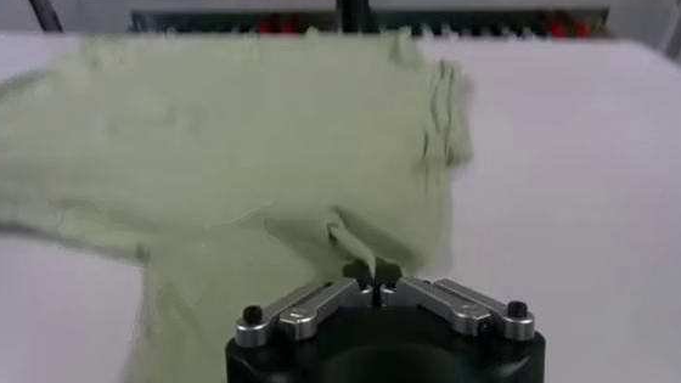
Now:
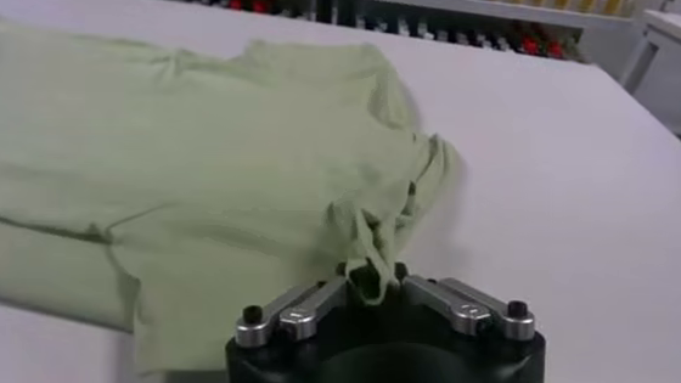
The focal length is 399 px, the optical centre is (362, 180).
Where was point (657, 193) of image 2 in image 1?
out of view
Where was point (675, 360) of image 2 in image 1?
out of view
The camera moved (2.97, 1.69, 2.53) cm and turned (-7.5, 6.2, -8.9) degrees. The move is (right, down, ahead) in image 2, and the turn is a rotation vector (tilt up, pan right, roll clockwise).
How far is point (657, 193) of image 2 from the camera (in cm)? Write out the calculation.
In image 1: out of view, so can't triangulate
Depth by eye ≈ 35.6 cm
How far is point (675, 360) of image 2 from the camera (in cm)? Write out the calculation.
In image 1: out of view, so can't triangulate
Depth by eye ≈ 22.6 cm
